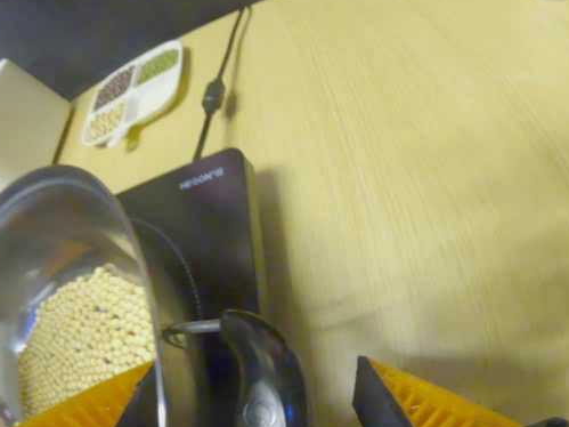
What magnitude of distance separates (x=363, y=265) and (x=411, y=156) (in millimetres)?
95

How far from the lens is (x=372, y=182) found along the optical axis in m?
0.25

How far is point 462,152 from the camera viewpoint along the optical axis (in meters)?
0.23

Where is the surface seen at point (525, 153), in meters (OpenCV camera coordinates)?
(0.168, -0.048, 0.212)

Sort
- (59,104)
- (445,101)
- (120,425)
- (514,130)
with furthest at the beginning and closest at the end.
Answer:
(59,104) > (445,101) > (514,130) > (120,425)

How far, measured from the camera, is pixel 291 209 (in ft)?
0.88

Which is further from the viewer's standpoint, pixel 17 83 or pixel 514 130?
pixel 17 83

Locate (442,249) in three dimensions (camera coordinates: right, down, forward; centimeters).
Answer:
(9.7, 2.4, 20.8)

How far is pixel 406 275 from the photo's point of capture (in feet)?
0.69

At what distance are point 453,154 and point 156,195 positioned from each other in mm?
213

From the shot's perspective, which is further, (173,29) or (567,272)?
(173,29)

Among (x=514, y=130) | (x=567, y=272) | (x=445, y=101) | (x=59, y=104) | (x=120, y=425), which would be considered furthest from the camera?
(x=59, y=104)

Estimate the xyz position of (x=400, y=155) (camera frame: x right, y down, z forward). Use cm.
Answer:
(8.4, -4.7, 25.2)

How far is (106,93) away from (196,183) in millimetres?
346

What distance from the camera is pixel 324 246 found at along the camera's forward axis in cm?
24.2

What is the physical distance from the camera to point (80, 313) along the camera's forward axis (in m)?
0.23

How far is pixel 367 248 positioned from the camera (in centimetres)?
22.9

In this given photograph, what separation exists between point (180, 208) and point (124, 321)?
0.09 m

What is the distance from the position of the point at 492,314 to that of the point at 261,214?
0.593 ft

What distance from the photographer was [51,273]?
0.828 feet

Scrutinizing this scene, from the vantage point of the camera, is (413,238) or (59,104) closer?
(413,238)

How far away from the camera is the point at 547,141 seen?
0.680 feet

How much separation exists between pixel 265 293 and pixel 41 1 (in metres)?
0.55
